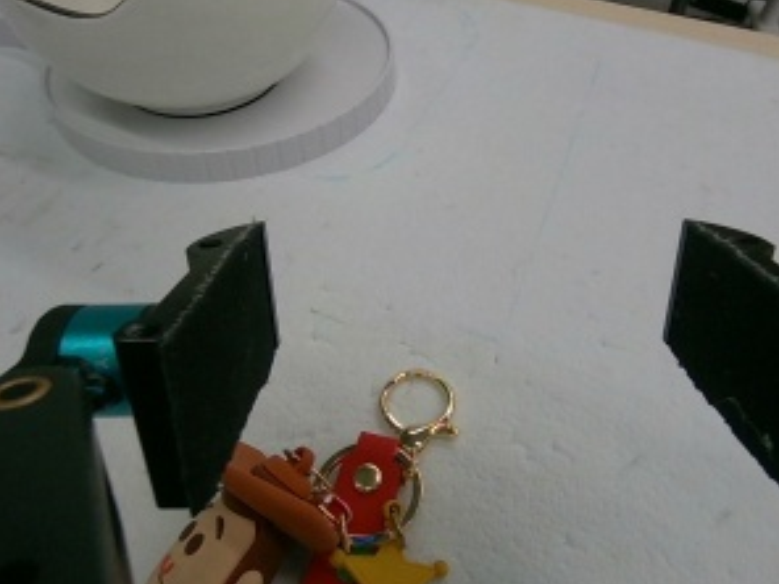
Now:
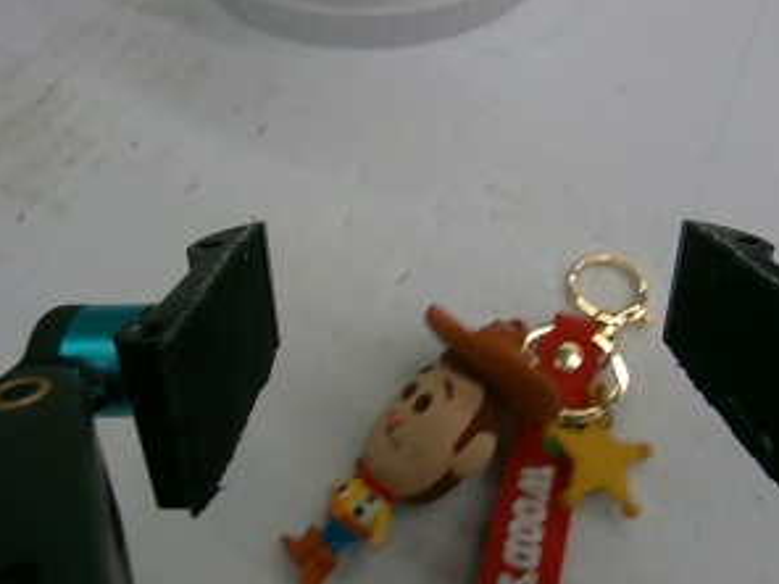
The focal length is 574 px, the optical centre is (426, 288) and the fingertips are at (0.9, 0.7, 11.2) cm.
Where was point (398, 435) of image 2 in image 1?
[167, 581]
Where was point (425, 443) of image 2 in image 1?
out of view
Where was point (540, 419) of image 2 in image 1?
[326, 548]
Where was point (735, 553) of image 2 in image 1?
out of view
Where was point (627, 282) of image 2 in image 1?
[438, 394]
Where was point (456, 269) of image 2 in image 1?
[274, 395]
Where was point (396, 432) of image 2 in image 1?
[165, 578]
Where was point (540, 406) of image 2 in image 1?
[320, 537]
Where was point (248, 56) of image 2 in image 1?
[95, 195]
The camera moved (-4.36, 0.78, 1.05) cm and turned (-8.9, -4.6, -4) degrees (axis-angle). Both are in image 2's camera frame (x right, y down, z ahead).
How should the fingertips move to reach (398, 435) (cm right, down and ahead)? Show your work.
Same point in image 1: (167, 581)
Lens distortion: small
Corrected for the turn = (167, 581) rotated by (8.9, 4.6, 4) degrees = (219, 454)
Shift in x = 219 - 398 = -179 px
Pixels from centre = 219 - 426 = -207 px
Depth = (focal length * move right - pixels from centre * move ahead) / shift = (574 * (-4.36) - (-207) * 1.05) / (-179) = (-2502.64 - (-217.35)) / (-179) = -2285.29 / (-179) = 12.8 cm
Right of the camera = (x - centre x) * depth / focal length = (398 - 426) * 12.8 / 574 = -0.6 cm
Down from the camera = (y - centre y) * depth / focal length = (435 - 288) * 12.8 / 574 = 3.3 cm
From the fingertips = (right, down, depth) - fingertips = (-0.6, 3.3, 12.8) - (0.9, 0.7, 11.2) = (-1.5, 2.6, 1.6) cm
Would the fingertips close on that exact spot? no
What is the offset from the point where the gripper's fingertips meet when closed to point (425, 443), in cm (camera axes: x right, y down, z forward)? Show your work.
Same point in image 1: out of view, so can't triangulate
Depth ≈ 12.3 cm
Right of the camera = (x - centre x) * depth / focal length = (425 - 426) * 12.3 / 574 = 0.0 cm
Down from the camera = (y - centre y) * depth / focal length = (443 - 288) * 12.3 / 574 = 3.3 cm
From the fingertips = (right, down, depth) - fingertips = (0.0, 3.3, 12.3) - (0.9, 0.7, 11.2) = (-0.9, 2.6, 1.1) cm
Would the fingertips close on that exact spot? no
